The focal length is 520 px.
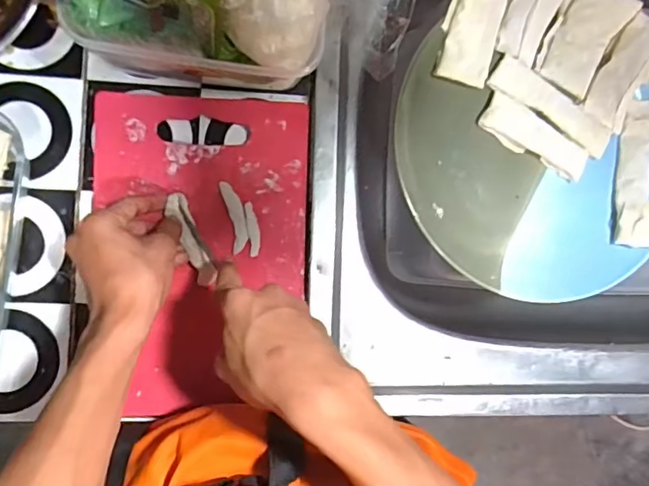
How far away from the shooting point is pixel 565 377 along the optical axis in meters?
0.504

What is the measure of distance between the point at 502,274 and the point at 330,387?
211mm

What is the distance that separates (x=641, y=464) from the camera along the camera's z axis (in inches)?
53.29

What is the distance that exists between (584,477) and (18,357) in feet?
4.585

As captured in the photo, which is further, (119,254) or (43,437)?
(119,254)

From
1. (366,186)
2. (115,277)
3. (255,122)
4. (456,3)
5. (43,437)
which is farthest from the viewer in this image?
(366,186)

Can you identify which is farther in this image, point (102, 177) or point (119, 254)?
point (102, 177)

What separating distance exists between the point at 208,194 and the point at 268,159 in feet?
0.204

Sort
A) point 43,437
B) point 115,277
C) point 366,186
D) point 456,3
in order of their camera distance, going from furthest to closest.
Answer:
point 366,186, point 456,3, point 115,277, point 43,437

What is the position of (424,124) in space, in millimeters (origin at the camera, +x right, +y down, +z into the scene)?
(84, -100, 442)

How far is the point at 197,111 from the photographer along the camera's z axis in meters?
0.476

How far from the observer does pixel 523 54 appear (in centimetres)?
44.9

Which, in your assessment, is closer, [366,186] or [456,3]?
[456,3]

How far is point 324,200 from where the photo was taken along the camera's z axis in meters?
0.471

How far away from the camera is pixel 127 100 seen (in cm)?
46.5

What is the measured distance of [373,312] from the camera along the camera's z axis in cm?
48.6

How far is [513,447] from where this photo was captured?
4.232 feet

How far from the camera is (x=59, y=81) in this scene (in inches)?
18.52

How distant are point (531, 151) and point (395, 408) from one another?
262 millimetres

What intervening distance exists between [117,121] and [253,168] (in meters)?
0.124

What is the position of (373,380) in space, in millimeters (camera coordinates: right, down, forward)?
(46, 127, 485)

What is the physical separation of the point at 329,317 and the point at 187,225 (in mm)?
149

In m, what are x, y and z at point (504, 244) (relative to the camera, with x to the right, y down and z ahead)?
(0.157, 0.001, 0.456)
